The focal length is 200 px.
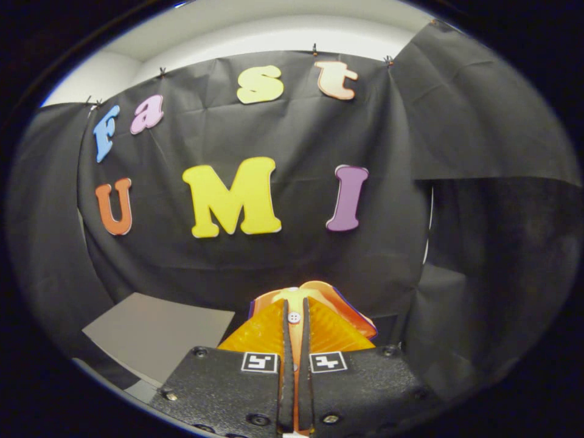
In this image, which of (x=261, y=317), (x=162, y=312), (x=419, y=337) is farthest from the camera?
(x=419, y=337)

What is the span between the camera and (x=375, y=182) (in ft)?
2.347

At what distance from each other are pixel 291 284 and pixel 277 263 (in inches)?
5.28

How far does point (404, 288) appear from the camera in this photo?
0.712 metres

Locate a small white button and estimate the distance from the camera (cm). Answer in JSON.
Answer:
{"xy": [294, 316], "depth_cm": 11.7}

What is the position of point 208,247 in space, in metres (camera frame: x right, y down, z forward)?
(-0.335, 0.129, 0.734)

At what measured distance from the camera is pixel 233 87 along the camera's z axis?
612 mm

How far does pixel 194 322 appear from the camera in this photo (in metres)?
0.372

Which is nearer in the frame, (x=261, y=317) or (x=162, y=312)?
(x=261, y=317)

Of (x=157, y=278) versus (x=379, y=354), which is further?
(x=157, y=278)

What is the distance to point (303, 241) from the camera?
759 millimetres

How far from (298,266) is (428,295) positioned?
606 mm

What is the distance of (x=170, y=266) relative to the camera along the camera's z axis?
74.2 cm

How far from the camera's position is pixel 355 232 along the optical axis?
0.773m

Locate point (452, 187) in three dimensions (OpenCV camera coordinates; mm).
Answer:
(586, -138, 524)

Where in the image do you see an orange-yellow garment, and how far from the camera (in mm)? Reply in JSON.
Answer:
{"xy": [330, 331], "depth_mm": 91}

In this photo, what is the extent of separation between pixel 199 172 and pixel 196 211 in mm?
171

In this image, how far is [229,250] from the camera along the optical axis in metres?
0.743

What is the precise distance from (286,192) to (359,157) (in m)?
0.318

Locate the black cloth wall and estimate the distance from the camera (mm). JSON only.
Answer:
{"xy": [294, 255], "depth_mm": 771}
